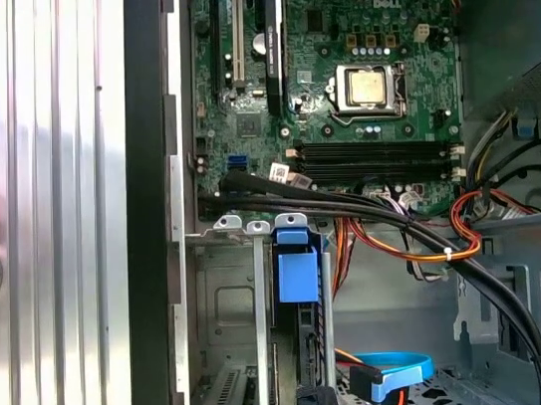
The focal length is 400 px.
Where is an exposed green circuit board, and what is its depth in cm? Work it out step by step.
Pixel: (235, 124)
Opposite edges: (196, 96), (456, 90)
Size in the image = sqrt((456 - 196)**2 + (96 - 90)**2) = 260 px
Real size ~ 24.2 cm
Depth = focal length * real size / size in the image = 400 * 24.2 / 260 = 37.2 cm
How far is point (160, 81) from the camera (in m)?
0.198
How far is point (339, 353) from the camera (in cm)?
26.2
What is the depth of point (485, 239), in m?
0.332
